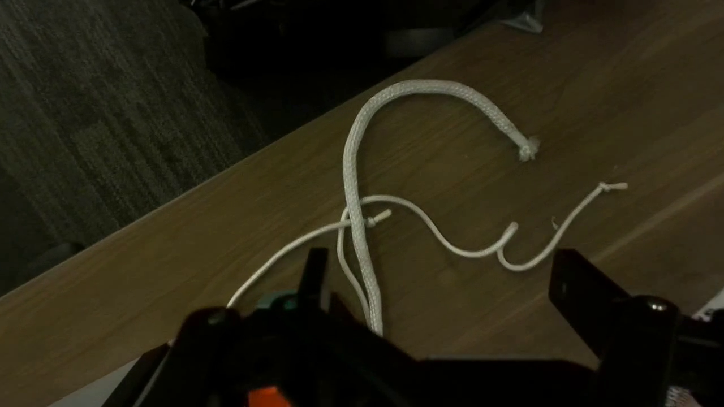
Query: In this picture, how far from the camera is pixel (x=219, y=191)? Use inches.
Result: 16.3 inches.
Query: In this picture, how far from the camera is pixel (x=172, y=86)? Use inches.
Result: 41.5 inches.
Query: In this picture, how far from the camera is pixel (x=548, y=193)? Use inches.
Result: 18.3 inches.
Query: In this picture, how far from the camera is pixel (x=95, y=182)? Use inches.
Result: 41.4 inches.
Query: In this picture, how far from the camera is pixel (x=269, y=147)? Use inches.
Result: 16.4 inches.
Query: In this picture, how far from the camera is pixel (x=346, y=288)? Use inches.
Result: 17.4 inches.
